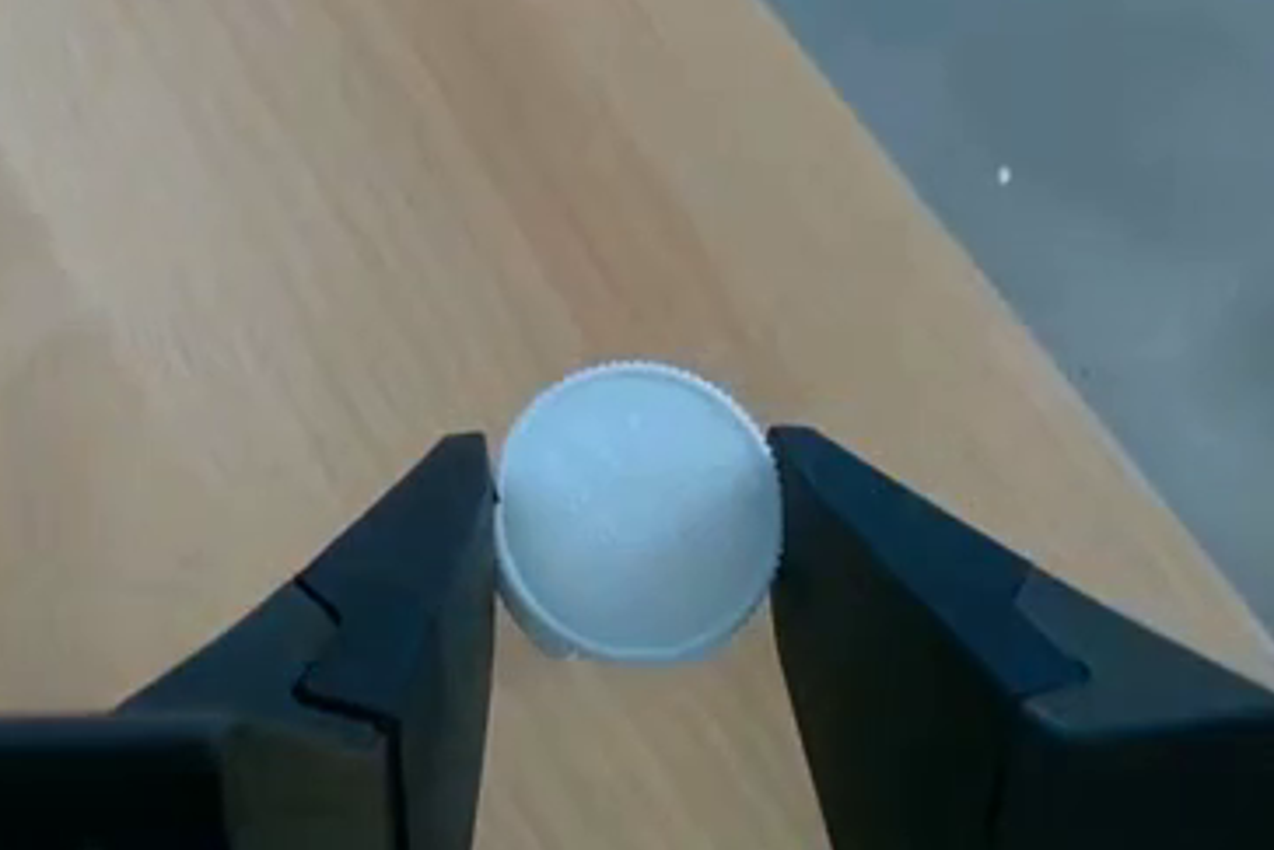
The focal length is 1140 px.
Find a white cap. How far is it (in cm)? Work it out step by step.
Position in the image: (635, 480)
Edges: (638, 365), (638, 659)
Apparent size = 659 - 365 = 294 px
True size ≈ 2.5 cm
Depth = focal length * true size / apparent size = 1140 * 2.5 / 294 = 9.7 cm
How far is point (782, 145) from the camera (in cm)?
17.5
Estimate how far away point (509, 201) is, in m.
0.17
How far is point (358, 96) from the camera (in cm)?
17.7
